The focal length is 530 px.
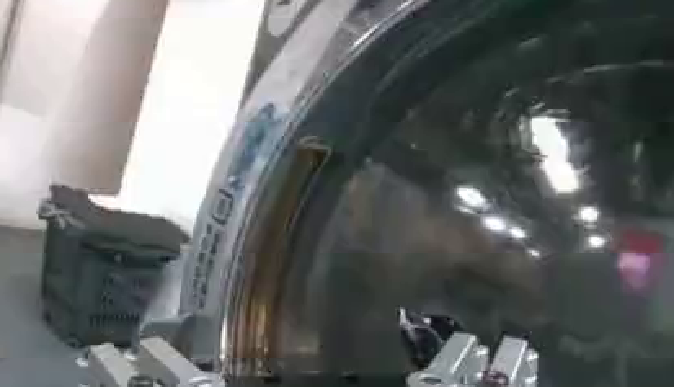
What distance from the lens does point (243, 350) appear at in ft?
1.22

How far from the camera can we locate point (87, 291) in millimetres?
1578

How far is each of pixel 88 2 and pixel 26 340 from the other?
3.572 feet

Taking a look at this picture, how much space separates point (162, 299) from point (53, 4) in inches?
40.64

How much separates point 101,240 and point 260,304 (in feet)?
4.32

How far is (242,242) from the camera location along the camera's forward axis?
14.07 inches

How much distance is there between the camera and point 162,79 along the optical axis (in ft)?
6.40

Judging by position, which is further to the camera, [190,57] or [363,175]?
[190,57]

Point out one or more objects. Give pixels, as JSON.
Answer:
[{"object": "chrome ring", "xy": [270, 196]}]

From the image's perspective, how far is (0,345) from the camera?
1.53m

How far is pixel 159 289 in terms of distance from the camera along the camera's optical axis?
6.042ft

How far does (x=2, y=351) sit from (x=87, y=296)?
293mm

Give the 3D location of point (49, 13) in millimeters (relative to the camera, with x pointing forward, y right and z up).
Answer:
(1353, -776, 486)

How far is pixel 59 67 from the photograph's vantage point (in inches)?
56.47

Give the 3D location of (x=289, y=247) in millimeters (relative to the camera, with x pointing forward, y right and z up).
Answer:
(379, -35, -38)

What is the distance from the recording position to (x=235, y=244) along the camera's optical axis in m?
0.36
